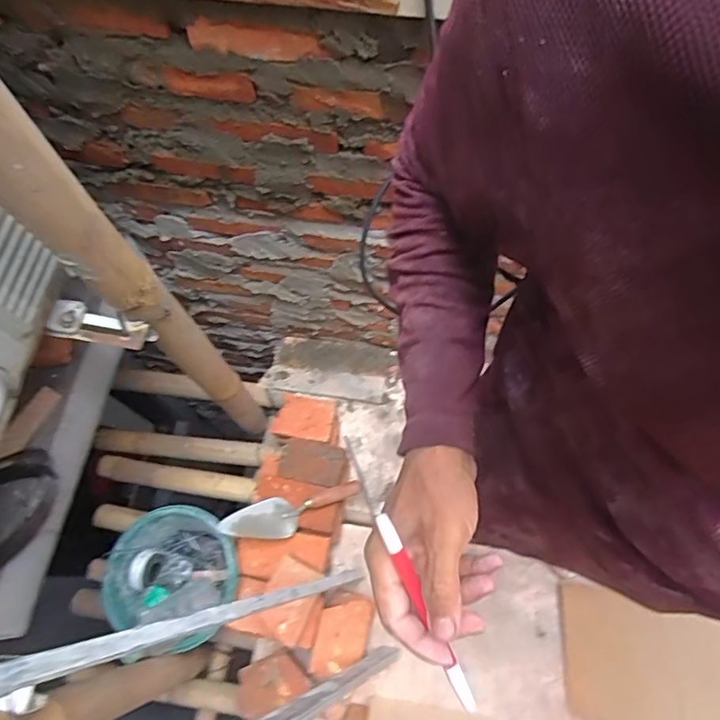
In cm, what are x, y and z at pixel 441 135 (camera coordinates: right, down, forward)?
(4.7, -13.0, 31.4)

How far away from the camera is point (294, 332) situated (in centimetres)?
138.2

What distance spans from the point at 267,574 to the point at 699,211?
3.667 feet

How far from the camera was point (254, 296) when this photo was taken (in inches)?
48.58

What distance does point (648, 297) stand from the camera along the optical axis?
209mm

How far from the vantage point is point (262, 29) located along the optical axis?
24.24 inches

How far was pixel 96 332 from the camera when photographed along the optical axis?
729 mm

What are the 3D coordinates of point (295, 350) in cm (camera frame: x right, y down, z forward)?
(-16.8, -2.4, 141.6)

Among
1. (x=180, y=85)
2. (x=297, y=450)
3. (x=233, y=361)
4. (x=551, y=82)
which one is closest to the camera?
(x=551, y=82)

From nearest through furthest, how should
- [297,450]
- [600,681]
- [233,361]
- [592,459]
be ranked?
1. [592,459]
2. [600,681]
3. [297,450]
4. [233,361]

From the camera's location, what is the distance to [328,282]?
3.703ft

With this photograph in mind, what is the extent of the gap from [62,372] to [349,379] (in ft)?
2.120

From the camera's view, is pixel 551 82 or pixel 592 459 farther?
pixel 592 459

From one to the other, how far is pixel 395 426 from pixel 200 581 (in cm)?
55.3

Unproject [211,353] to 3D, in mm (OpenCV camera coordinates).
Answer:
(-257, -12, 939)

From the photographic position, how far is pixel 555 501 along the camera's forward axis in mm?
372

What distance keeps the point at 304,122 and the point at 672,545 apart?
2.182 feet

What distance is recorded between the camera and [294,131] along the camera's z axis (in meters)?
0.761

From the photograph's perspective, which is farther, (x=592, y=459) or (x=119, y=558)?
(x=119, y=558)

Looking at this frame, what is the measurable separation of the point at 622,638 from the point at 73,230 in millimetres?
934

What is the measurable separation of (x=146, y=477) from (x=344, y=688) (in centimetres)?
72.3

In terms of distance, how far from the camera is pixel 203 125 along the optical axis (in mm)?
771

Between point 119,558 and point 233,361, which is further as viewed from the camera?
point 233,361
